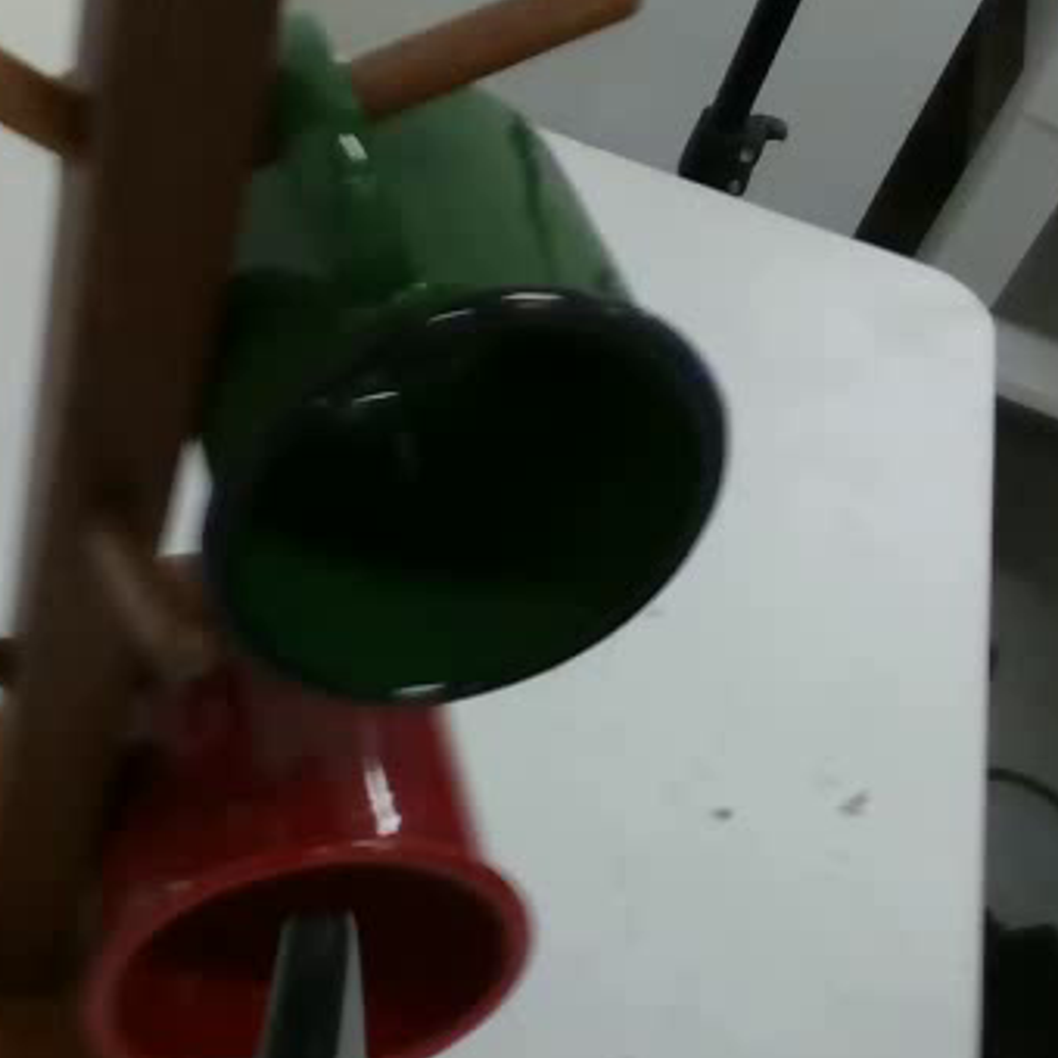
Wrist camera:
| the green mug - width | 8.3 cm |
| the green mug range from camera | 37.2 cm |
